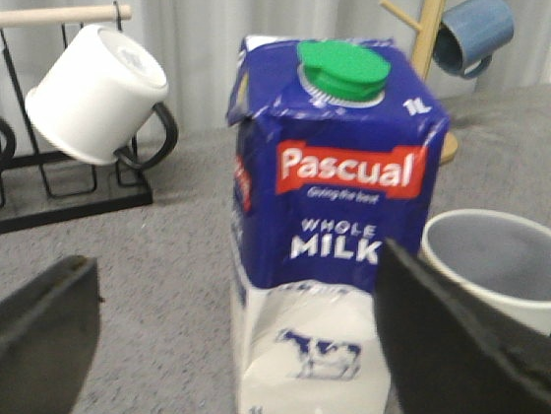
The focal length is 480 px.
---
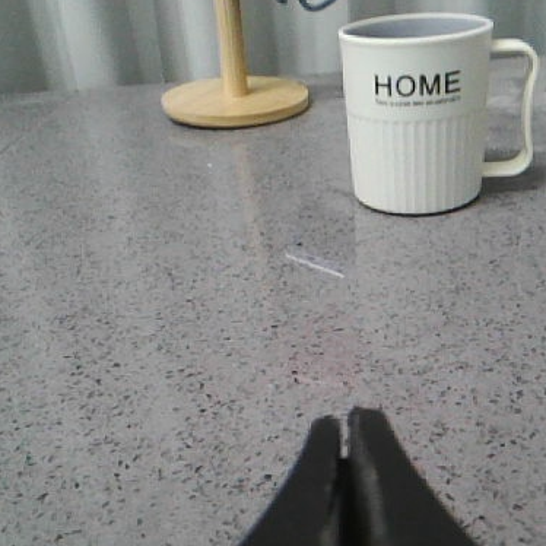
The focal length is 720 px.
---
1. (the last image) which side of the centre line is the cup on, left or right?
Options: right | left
right
